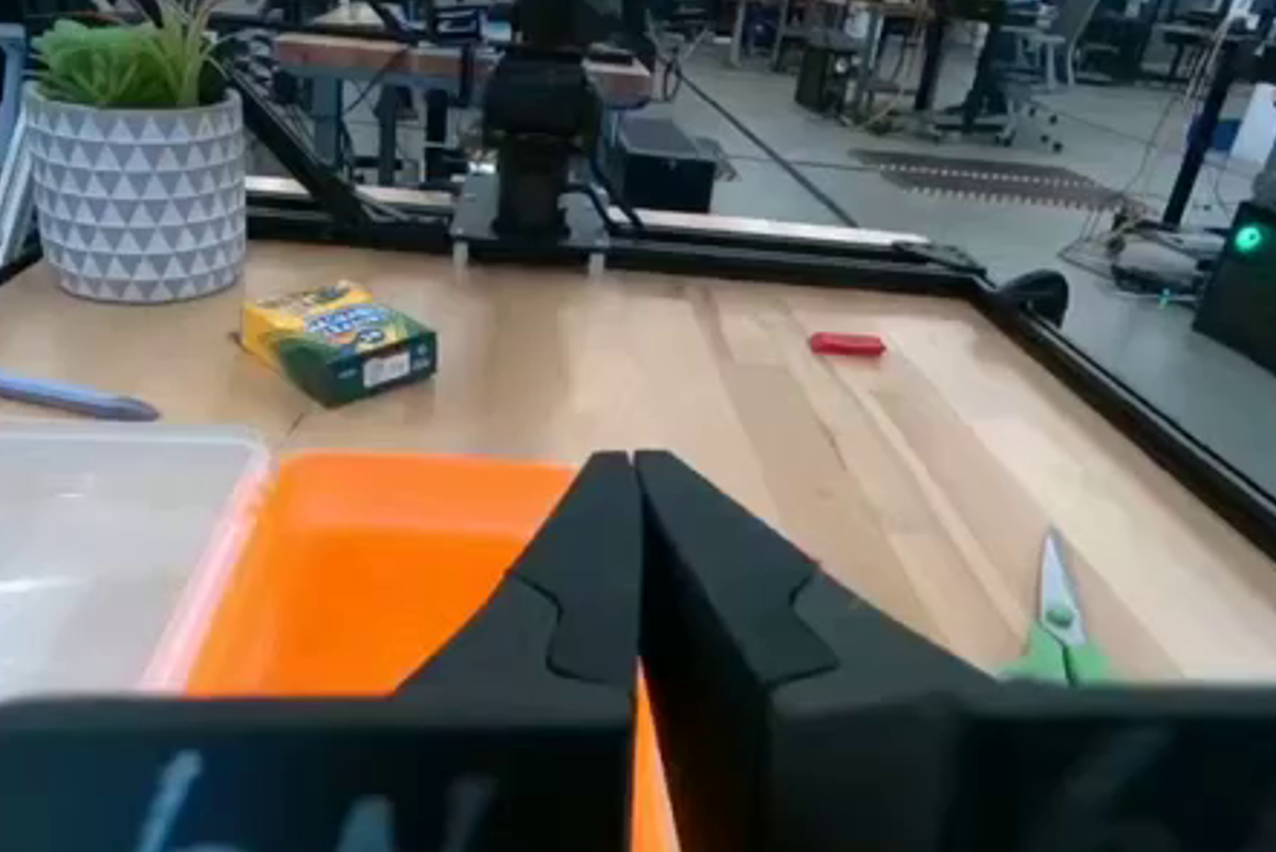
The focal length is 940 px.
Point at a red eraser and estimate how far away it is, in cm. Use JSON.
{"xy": [861, 345], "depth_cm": 64.0}
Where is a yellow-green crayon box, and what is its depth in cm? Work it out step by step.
Location: (342, 342)
Opposite edges: (262, 360), (423, 325)
Size in pixels = sqrt((423 - 262)^2 + (360 - 325)^2) = 165 px
True size ≈ 9.3 cm
Depth = focal length * true size / size in pixels = 940 * 9.3 / 165 = 53.0 cm
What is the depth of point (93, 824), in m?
0.035
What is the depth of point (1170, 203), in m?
4.286
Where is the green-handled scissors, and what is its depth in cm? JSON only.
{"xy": [1060, 659], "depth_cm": 36.6}
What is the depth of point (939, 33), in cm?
522.8
